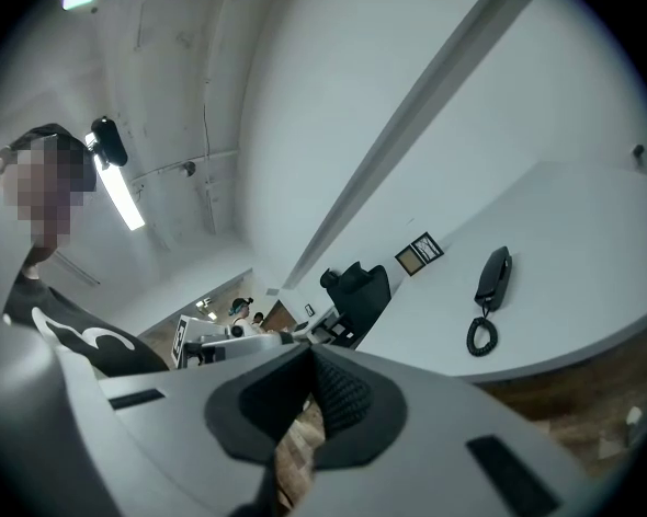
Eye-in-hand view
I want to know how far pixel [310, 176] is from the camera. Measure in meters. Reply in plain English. Seen from the camera, pixel [310, 176] lies at a depth of 1.23 meters.
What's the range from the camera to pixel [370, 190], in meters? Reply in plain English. The range from the camera to pixel [370, 190] is 1.12 meters.
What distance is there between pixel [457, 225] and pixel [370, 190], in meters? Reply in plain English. The vector from pixel [457, 225] to pixel [370, 190] has a length of 0.62 meters.
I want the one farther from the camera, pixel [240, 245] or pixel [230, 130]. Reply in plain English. When pixel [240, 245] and pixel [230, 130] are compared by camera distance, the farther is pixel [240, 245].
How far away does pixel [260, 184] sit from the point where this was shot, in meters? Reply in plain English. The distance between the lens and pixel [260, 184] is 1.71 meters.
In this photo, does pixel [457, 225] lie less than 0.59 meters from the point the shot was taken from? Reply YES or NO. NO.
